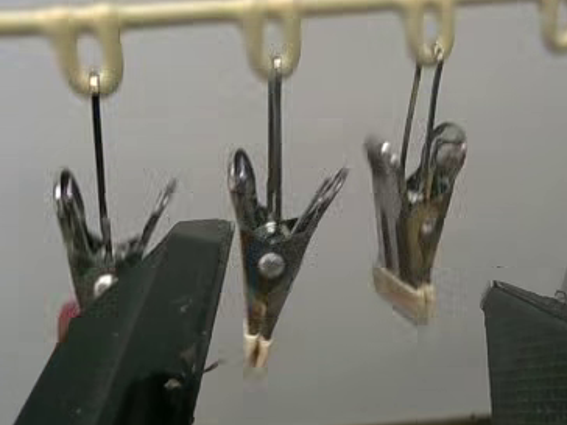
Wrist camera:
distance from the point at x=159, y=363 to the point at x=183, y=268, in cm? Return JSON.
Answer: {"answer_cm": 1.9}
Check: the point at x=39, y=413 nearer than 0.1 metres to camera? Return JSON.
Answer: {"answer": true}
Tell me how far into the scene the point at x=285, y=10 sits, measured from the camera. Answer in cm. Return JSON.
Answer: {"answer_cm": 19.7}
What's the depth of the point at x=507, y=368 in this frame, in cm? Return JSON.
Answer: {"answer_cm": 9.1}
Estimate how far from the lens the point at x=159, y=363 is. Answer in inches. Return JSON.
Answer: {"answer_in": 2.6}
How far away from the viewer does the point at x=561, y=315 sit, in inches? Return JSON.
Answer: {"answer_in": 3.3}
